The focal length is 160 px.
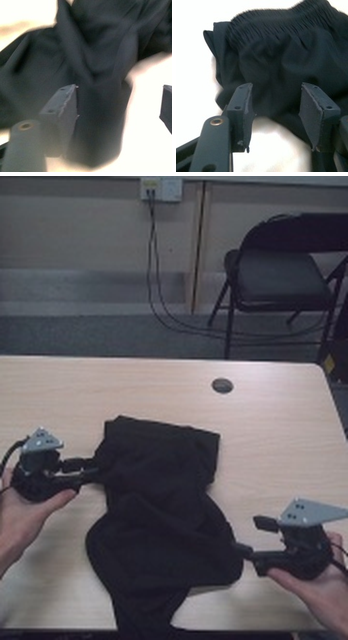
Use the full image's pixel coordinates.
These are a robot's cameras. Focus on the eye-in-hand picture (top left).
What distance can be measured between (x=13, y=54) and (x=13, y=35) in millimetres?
65

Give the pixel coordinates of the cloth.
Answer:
(89, 54)

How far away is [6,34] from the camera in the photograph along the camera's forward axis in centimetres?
34.3

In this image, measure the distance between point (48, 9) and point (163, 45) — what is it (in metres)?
0.281

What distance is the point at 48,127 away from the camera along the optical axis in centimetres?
6.8

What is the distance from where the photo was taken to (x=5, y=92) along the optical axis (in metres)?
0.251

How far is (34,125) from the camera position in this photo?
0.070 m

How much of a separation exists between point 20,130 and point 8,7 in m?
0.444

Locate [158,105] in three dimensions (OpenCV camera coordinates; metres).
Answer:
(0.087, 0.024, 0.179)

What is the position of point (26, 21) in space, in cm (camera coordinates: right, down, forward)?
(-12.8, -14.1, 35.9)

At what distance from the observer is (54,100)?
0.081 meters

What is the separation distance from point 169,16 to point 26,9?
0.328 m

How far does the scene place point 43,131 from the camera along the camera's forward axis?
69 mm

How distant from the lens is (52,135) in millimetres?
68

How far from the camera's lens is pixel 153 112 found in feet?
0.575
